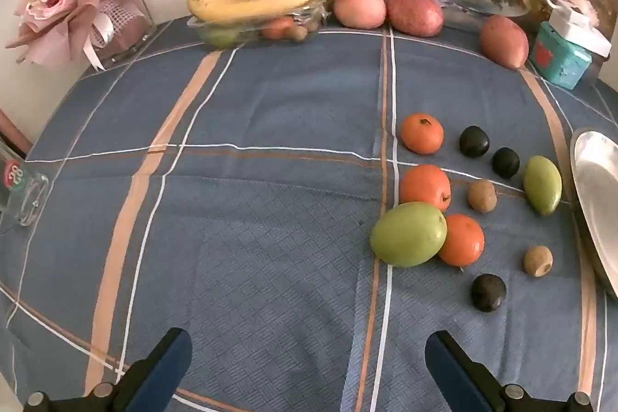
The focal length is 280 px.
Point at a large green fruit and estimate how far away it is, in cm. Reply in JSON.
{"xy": [409, 234], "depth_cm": 15.0}
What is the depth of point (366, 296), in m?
0.17
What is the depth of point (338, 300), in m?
0.18
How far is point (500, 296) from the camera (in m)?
0.15
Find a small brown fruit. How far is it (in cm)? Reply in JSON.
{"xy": [483, 197], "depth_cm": 17.3}
